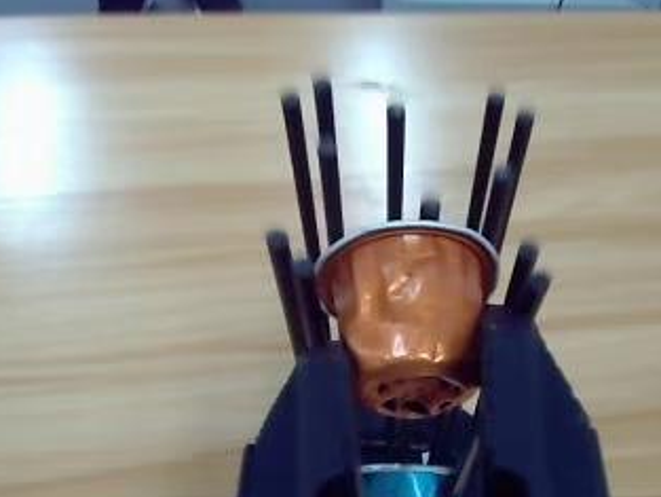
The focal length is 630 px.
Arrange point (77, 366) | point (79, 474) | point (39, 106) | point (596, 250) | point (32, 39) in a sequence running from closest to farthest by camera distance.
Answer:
point (79, 474)
point (77, 366)
point (596, 250)
point (39, 106)
point (32, 39)

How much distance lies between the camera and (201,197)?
0.379 metres

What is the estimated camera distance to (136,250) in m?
0.357

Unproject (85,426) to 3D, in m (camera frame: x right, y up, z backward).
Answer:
(-0.113, -0.082, -0.296)

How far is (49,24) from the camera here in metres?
0.473

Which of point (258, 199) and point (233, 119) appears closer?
point (258, 199)

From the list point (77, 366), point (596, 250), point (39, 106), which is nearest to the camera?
point (77, 366)

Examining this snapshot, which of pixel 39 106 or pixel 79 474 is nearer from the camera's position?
pixel 79 474

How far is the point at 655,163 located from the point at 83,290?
0.345 m

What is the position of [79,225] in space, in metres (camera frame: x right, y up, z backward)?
(-0.135, 0.011, -0.368)

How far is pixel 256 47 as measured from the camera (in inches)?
18.05

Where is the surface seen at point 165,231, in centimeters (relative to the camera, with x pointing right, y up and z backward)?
(-8.9, 0.8, -36.4)

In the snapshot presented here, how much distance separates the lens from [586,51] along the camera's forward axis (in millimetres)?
457

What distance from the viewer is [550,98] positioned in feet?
1.405

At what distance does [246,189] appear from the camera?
382 millimetres

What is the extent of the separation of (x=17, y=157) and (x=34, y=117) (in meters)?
0.032

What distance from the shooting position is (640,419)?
28.6cm

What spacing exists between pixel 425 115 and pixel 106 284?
8.59 inches

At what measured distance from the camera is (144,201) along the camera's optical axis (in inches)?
14.85

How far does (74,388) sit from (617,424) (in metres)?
0.263

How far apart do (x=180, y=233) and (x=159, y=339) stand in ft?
0.218

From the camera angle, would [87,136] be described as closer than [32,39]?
Yes

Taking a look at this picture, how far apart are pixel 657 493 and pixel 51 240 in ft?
1.101
